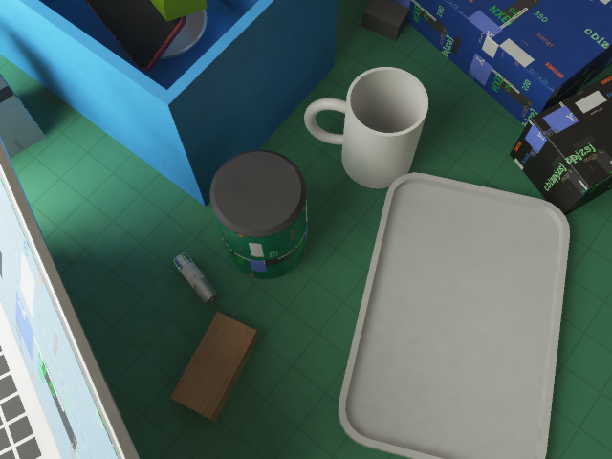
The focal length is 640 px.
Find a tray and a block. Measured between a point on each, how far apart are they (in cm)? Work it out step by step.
Tray: pixel (458, 324), depth ≈ 55.2 cm
Block: pixel (385, 18), depth ≈ 65.4 cm
Difference in the image plane ≈ 30.2 cm
Depth difference = 65.4 - 55.2 = 10.2 cm
Total distance = sqrt(difference in the image plane^2 + depth difference^2) = sqrt(30.2^2 + 10.2^2) = 31.9 cm
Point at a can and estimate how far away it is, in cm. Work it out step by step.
Pixel: (261, 212)
Edges: (219, 228), (306, 199)
Span in the image = sqrt((306 - 219)^2 + (228 - 199)^2) = 92 px
True span ≈ 7.0 cm
Distance = focal length * true span / span in the image = 640 * 7.0 / 92 = 48.7 cm
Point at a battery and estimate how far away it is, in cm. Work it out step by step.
Pixel: (196, 278)
Edges: (178, 255), (213, 300)
Span in the image = sqrt((213 - 178)^2 + (300 - 255)^2) = 57 px
True span ≈ 5.2 cm
Distance = focal length * true span / span in the image = 640 * 5.2 / 57 = 58.4 cm
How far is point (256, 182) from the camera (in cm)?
48.7
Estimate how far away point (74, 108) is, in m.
0.642
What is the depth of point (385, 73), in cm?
54.5
